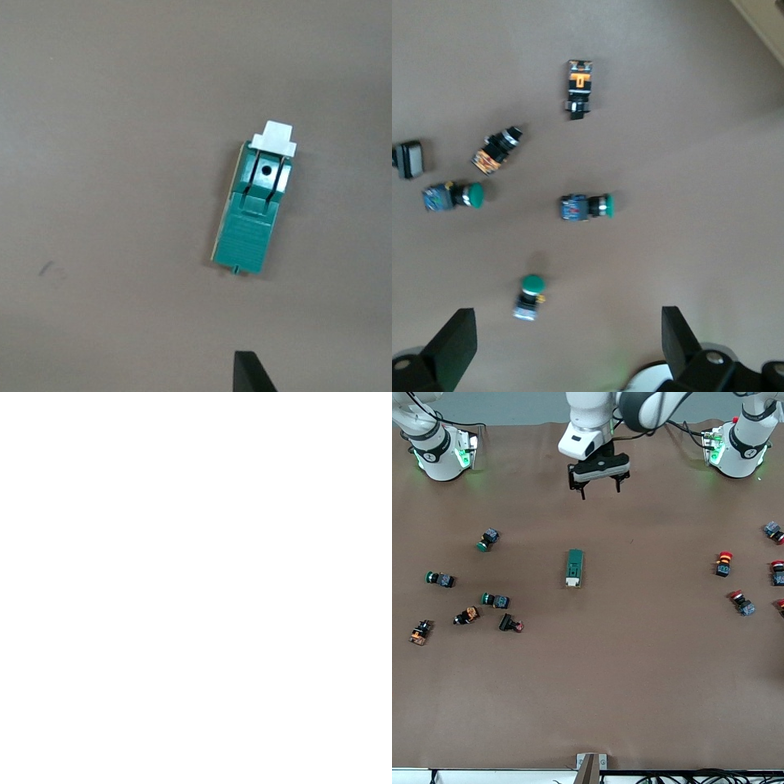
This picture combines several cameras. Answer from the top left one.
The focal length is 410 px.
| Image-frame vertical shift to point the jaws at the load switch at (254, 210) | Up |
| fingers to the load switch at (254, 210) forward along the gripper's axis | 8.3 inches |
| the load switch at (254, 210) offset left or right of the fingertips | Right: 4.5 inches |
